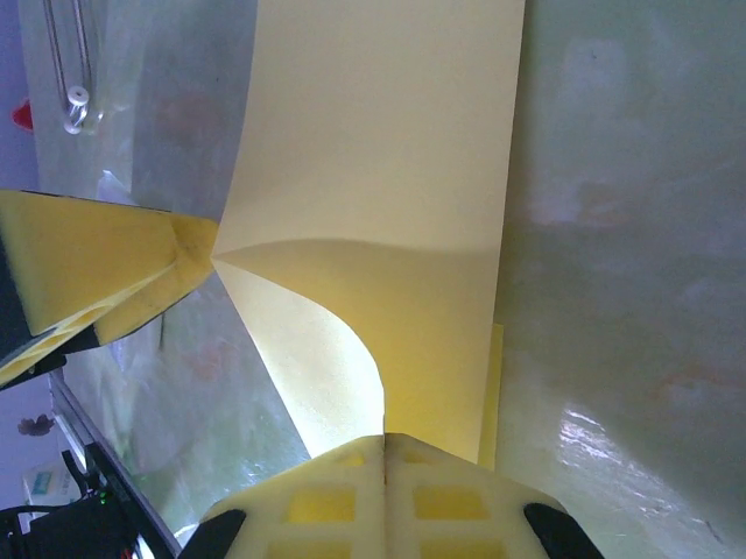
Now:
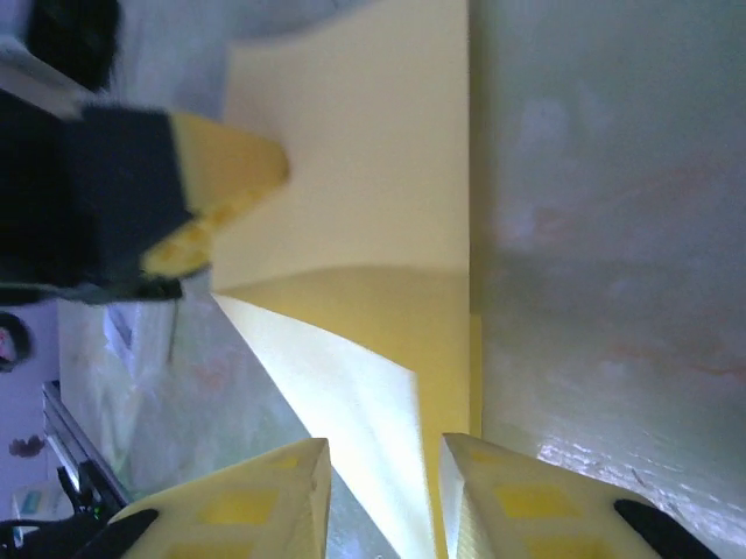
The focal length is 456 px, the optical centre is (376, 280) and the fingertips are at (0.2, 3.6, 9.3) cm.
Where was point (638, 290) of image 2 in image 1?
[723, 297]
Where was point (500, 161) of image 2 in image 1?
[535, 122]
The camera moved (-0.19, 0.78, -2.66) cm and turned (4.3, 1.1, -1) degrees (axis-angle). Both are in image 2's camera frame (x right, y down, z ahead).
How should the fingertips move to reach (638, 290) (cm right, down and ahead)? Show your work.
Match in image 1: (723, 297)
Lens distortion: small
With the camera's turn undone = (723, 297) rotated by (-4.3, -1.1, 1) degrees = (711, 337)
Disparity in x = 711 - 638 = 73 px
Pixels from centre = 711 - 376 = 335 px
Depth = (focal length · move right - pixels from centre · move ahead) / disparity = (456 · (-0.19) - 335 · (-2.66)) / 73 = (-86.64 - (-891.1)) / 73 = 804.46 / 73 = 11.0 cm
Right of the camera = (x - centre x) · depth / focal length = (638 - 376) · 11.0 / 456 = 6.3 cm
Down from the camera = (y - centre y) · depth / focal length = (290 - 280) · 11.0 / 456 = 0.2 cm
From the fingertips = (right, down, depth) - fingertips = (6.3, 0.2, 11.0) - (0.2, 3.6, 9.3) = (6.1, -3.4, 1.7) cm
Between the fingers? no
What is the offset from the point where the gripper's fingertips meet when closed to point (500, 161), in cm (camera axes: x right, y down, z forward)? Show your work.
Match in image 1: (535, 122)
Lens distortion: small
With the camera's turn undone = (535, 122) rotated by (-4.3, -1.1, 1) degrees = (524, 163)
Disparity in x = 524 - 500 = 24 px
Pixels from centre = 524 - 376 = 148 px
Depth = (focal length · move right - pixels from centre · move ahead) / disparity = (456 · (-0.19) - 148 · (-2.66)) / 24 = (-86.64 - (-393.68)) / 24 = 307.04 / 24 = 12.8 cm
Right of the camera = (x - centre x) · depth / focal length = (500 - 376) · 12.8 / 456 = 3.5 cm
Down from the camera = (y - centre y) · depth / focal length = (161 - 280) · 12.8 / 456 = -3.3 cm
From the fingertips = (right, down, depth) - fingertips = (3.5, -3.3, 12.8) - (0.2, 3.6, 9.3) = (3.3, -6.9, 3.5) cm
Between the fingers? no
